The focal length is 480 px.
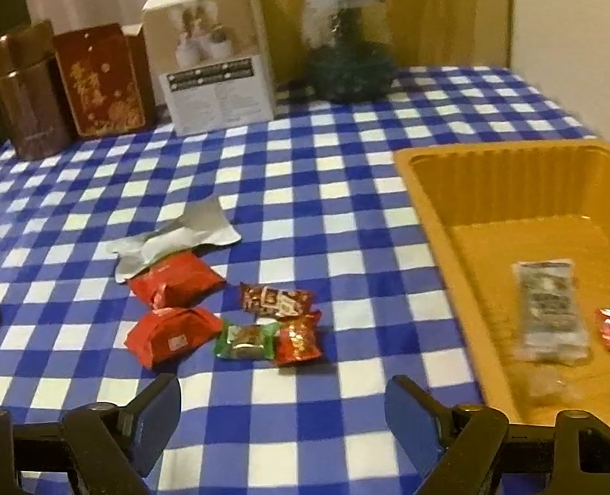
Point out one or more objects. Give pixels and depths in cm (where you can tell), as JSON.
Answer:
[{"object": "grey packet", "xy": [547, 309], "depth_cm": 28.4}, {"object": "orange tray", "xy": [439, 209]}]

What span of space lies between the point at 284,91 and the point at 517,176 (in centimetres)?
41.2

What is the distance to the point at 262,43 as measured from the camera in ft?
1.890

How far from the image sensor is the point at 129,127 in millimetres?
634

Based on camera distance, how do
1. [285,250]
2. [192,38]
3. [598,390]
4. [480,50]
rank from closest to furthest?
[598,390] < [285,250] < [192,38] < [480,50]

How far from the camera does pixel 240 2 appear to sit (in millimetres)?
513

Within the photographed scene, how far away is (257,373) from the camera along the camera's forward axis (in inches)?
11.92

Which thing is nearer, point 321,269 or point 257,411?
point 257,411

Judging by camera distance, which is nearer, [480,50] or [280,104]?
[280,104]

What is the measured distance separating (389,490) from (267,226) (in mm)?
261

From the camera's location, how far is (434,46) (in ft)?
2.297

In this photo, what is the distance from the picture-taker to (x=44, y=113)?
0.593m

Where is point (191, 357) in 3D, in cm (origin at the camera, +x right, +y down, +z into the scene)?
(-7.8, 7.5, 32.1)

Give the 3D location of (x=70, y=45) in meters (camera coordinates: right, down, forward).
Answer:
(-0.307, -0.274, 0.551)

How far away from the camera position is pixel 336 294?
1.160ft

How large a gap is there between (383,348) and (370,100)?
41.9 cm

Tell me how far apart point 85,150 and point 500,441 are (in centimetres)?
66.5

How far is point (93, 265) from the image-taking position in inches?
16.32
